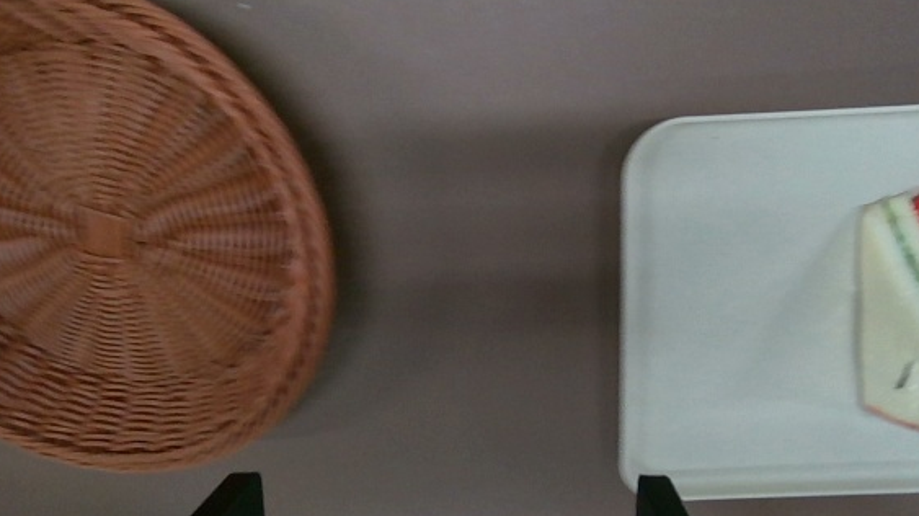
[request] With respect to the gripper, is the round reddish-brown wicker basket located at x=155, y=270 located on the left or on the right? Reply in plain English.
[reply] The round reddish-brown wicker basket? left.
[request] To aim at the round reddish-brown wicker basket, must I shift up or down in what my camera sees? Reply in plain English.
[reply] That's a move up.
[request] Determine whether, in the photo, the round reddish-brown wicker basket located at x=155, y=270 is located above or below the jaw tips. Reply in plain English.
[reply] In the photo, the round reddish-brown wicker basket located at x=155, y=270 is above the jaw tips.
